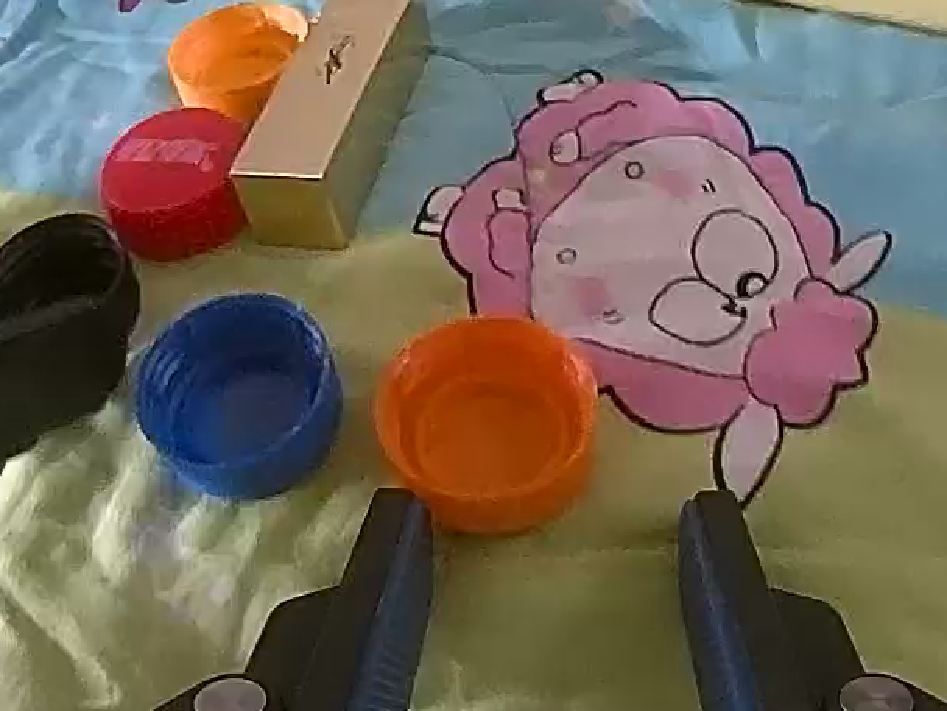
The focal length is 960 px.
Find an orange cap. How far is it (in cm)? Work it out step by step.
Position in the image: (488, 421)
Edge pixels: (374, 426), (597, 426)
Size in pixels = 597 - 374 = 223 px
Real size ≈ 3.0 cm
Depth = focal length · real size / size in pixels = 960 · 3.0 / 223 = 12.9 cm
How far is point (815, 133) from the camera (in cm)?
17.9
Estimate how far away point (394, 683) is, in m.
0.09
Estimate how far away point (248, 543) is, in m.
0.13
